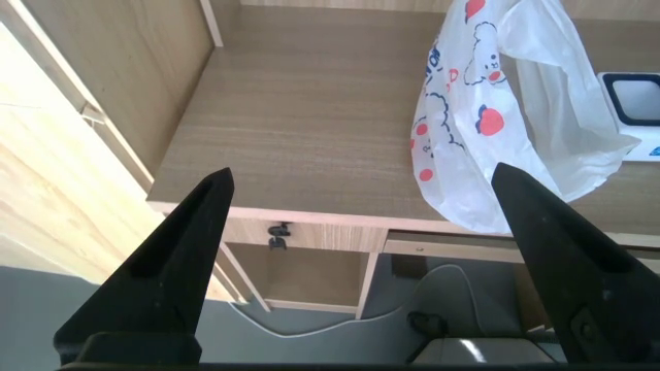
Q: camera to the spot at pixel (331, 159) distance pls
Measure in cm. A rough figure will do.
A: 47 centimeters
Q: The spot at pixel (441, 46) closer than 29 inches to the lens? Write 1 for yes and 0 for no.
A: 1
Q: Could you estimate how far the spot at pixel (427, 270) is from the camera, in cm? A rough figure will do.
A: 111 centimeters
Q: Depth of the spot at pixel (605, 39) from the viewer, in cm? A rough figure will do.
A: 64 centimeters
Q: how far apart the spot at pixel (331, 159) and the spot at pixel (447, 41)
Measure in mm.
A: 203 millimeters
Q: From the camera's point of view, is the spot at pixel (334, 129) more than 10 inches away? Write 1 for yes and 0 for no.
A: 1
